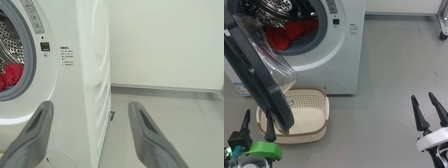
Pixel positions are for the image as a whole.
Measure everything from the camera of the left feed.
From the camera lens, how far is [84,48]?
455 mm

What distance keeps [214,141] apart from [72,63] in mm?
650

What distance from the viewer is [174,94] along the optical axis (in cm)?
115.5

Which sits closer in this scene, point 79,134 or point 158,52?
point 79,134

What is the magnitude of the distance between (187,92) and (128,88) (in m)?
0.331

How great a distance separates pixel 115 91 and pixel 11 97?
745 mm

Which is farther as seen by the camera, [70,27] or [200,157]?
[200,157]

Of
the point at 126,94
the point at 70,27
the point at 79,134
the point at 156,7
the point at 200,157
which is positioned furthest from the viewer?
the point at 126,94

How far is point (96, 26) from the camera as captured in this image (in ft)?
1.881

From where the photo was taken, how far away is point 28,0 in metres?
0.415

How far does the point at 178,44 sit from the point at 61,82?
68.4 centimetres

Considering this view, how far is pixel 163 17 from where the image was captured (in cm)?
93.6

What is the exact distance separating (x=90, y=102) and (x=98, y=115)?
0.111 m

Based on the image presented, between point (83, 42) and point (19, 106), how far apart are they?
0.275m

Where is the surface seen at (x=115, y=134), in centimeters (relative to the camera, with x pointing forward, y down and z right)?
(83.8, 22.1, 1.3)

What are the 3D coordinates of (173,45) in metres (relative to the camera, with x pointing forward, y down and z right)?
(0.979, -0.178, 0.283)

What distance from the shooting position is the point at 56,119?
522 millimetres

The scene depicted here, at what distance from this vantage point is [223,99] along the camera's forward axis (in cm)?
109.1

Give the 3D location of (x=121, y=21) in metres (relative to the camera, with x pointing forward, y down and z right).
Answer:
(0.959, -0.297, 0.037)

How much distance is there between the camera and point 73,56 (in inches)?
17.48

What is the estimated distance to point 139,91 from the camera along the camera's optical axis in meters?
1.200

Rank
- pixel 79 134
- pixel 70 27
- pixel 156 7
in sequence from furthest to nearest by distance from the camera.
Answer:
1. pixel 156 7
2. pixel 79 134
3. pixel 70 27

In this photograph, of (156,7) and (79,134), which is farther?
(156,7)
